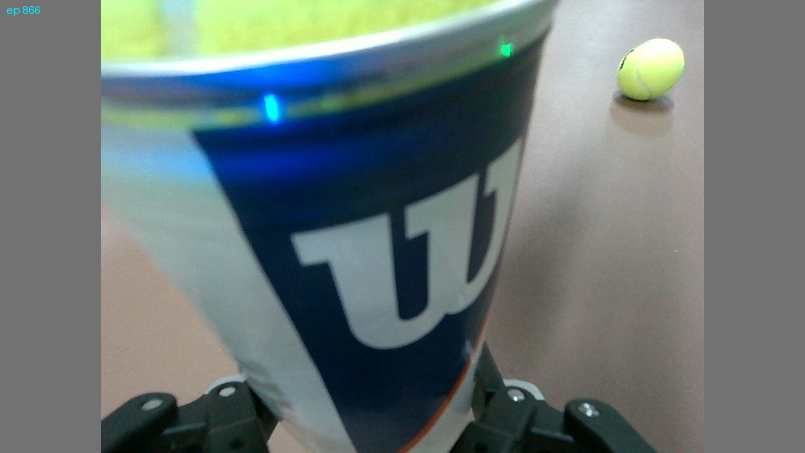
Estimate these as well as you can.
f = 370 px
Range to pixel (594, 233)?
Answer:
299 mm
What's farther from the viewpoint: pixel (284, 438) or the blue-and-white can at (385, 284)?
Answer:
pixel (284, 438)
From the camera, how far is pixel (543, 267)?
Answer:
277 mm
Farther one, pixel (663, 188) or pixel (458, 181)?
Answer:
pixel (663, 188)
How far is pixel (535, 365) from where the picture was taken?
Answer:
222 mm
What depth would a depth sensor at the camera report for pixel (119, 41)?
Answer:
117 mm
